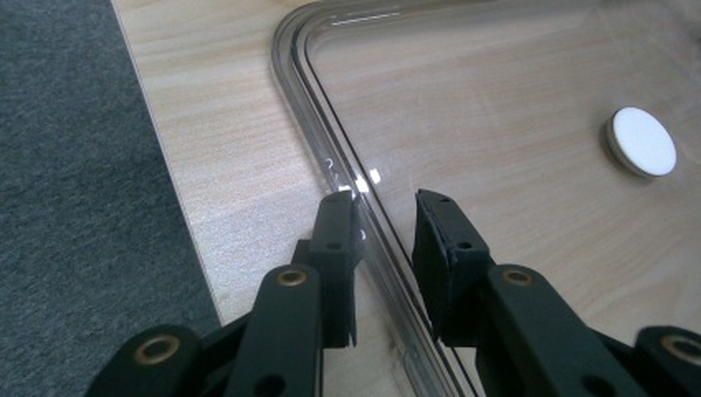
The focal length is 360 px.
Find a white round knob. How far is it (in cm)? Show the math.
Pixel: (640, 143)
Opposite edges: (614, 116), (669, 171)
Size in the image = √((669 − 614)² + (171 − 116)²) = 78 px
Physical size ≈ 3.5 cm
Distance from the camera = focal length × physical size ÷ size in the image = 360 × 3.5 ÷ 78 = 16.2 cm
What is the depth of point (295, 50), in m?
0.13
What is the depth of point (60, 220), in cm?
65.4
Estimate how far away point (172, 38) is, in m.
0.12
